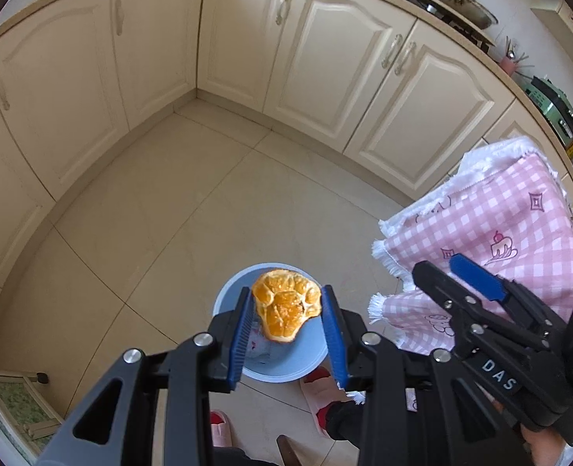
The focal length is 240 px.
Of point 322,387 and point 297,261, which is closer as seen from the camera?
point 322,387

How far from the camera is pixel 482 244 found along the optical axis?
23.8 centimetres

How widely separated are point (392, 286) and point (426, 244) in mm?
613

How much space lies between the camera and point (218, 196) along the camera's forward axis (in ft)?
2.801

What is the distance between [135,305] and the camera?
607 millimetres

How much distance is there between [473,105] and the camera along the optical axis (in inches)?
21.08

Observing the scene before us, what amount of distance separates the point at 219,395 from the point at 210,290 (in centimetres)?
32.5

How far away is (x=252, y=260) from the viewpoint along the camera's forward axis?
775 millimetres

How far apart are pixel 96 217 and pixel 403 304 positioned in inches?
37.71

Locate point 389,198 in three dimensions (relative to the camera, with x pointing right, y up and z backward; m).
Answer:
(0.489, 0.163, -1.063)

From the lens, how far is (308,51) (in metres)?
0.689

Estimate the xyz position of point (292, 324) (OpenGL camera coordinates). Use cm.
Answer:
(0.3, -4.6, -11.6)

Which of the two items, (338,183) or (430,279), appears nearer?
(430,279)

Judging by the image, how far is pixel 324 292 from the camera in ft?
0.385

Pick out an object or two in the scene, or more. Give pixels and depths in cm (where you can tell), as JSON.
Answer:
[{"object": "light blue bin", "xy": [303, 363], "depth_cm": 46.1}, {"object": "orange peel", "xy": [286, 307], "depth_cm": 12.1}, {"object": "pink checked cloth", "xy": [498, 245]}]

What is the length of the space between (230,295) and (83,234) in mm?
650

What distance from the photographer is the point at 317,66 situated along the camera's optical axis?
726mm
